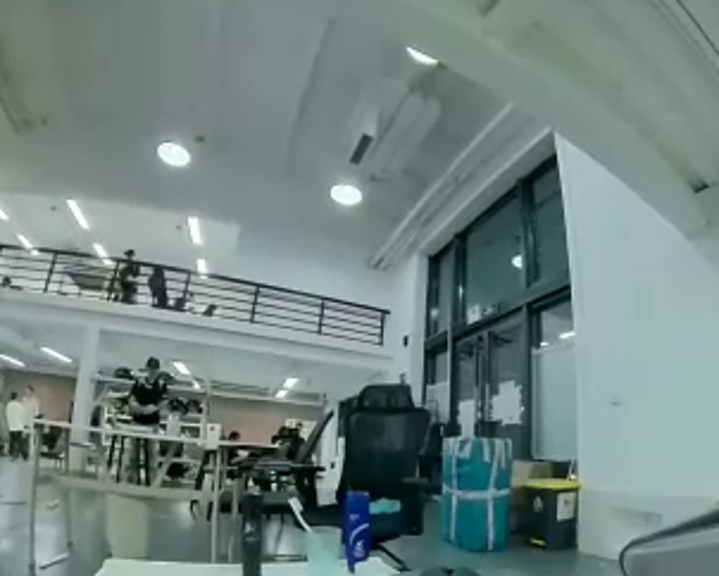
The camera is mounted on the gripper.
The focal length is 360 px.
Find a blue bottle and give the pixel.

x=353, y=531

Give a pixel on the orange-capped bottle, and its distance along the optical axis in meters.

This photo doesn't show any orange-capped bottle.

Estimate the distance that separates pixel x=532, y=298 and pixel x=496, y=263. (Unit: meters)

Around 1.20 meters.

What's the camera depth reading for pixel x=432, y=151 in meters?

Around 5.62 meters.

